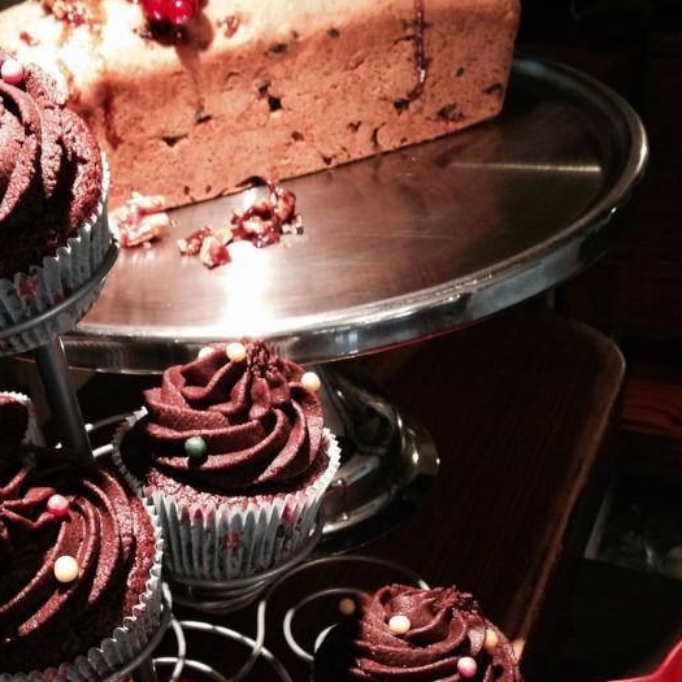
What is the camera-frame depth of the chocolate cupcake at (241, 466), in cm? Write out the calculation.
Edges: (189, 361), (284, 569)
Physical span across the view ≈ 7.4 cm
Span in pixels = √((284 - 189)² + (569 - 361)²) = 229 px
Focal length ≈ 1160 px
Distance = focal length × physical span / span in pixels = 1160 × 7.4 / 229 = 37.5 cm
